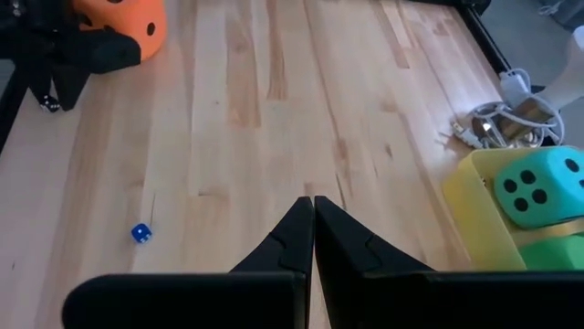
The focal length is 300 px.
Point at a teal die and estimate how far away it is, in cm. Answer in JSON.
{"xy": [540, 182], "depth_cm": 34.2}
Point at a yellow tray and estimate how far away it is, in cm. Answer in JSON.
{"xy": [491, 236], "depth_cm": 31.6}
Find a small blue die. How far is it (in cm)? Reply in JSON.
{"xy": [140, 231], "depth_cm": 28.3}
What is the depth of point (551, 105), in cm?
38.6
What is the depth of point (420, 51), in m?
0.537
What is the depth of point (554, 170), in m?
0.334
